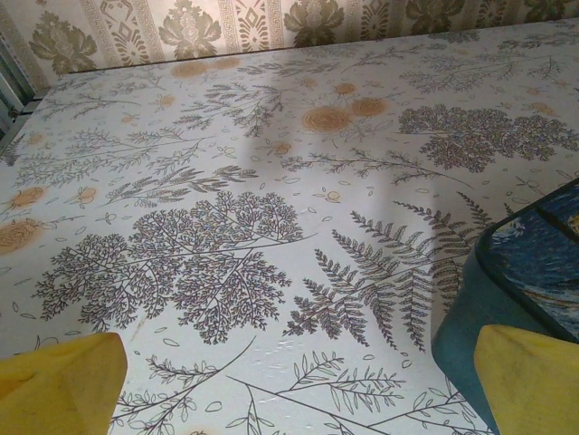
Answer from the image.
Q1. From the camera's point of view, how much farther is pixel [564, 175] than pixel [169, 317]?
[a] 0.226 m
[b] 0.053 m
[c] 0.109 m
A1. b

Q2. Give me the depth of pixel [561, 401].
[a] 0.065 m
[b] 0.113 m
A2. a

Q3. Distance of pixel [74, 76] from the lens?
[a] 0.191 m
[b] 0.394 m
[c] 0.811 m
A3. b

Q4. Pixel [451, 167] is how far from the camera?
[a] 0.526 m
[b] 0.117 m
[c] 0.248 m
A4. c

